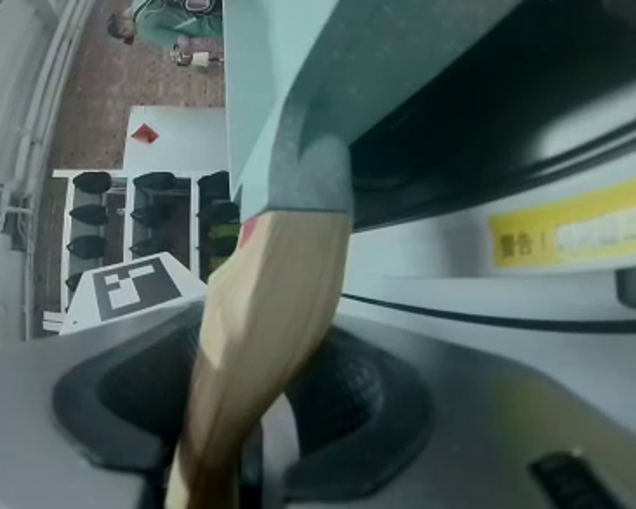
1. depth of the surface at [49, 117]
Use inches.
53.8 in
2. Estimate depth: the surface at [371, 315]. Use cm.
30.0 cm
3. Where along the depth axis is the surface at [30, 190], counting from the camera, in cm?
132.3 cm
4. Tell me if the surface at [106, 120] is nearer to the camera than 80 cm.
no
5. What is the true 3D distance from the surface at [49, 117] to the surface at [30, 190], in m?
0.767 m
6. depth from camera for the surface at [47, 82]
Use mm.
1224 mm
